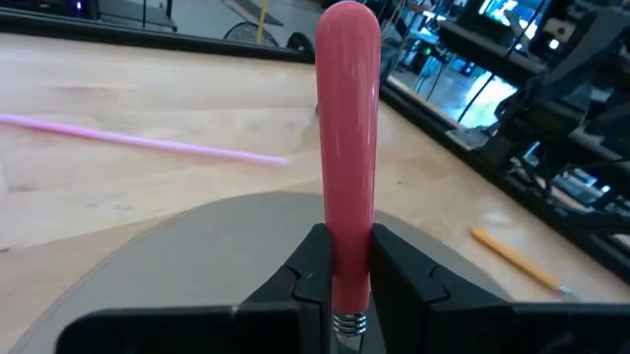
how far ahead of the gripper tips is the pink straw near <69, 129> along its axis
16.2 centimetres
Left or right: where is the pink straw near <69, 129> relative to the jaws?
Left
